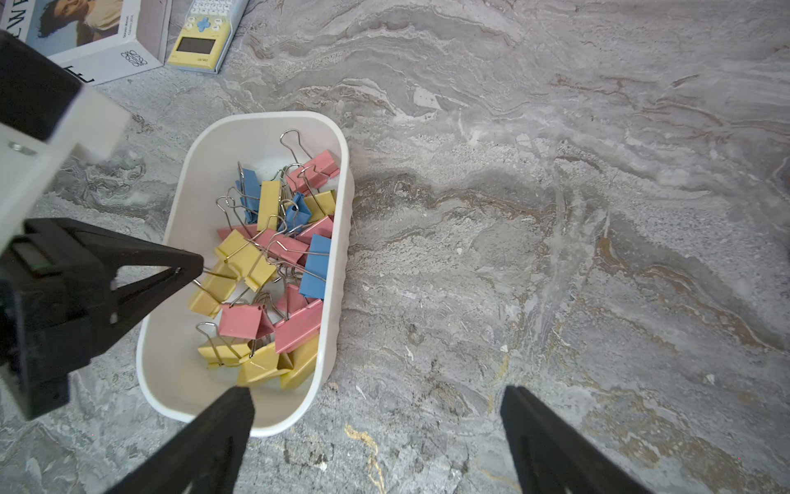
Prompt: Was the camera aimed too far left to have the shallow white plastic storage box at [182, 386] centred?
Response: no

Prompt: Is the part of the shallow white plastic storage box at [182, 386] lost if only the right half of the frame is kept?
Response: yes

